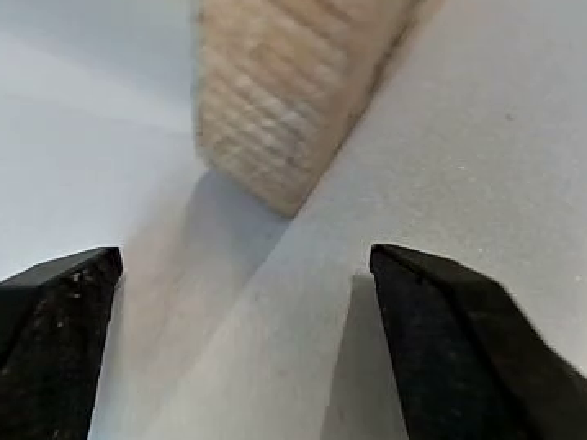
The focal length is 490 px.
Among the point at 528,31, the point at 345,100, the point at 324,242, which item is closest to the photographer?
the point at 345,100

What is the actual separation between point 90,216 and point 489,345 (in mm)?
85

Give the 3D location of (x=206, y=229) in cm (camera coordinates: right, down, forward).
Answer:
(-2.0, 0.2, 11.1)

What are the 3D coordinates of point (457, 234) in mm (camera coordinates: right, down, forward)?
(36, 3, 117)

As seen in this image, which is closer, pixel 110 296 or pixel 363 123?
pixel 110 296

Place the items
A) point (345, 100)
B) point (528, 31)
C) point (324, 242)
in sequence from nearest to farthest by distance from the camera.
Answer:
point (345, 100) < point (324, 242) < point (528, 31)

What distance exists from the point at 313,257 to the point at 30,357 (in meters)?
0.063

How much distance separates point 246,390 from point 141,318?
26mm

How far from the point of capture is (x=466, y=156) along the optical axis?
130mm

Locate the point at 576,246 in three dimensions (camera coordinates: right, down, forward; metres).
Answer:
(0.062, 0.006, 0.119)

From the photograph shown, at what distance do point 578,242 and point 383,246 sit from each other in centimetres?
5.1

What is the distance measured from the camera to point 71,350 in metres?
0.073

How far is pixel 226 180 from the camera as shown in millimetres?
118

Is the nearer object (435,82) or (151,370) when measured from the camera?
(151,370)

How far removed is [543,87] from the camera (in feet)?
0.479

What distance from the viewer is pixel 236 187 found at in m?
0.117

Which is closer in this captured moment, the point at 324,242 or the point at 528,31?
the point at 324,242

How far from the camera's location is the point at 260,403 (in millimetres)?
92

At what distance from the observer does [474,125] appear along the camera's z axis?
5.37 inches

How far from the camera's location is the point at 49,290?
68 millimetres

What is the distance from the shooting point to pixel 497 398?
0.199ft

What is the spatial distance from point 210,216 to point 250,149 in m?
0.024

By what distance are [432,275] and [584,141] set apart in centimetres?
8.2
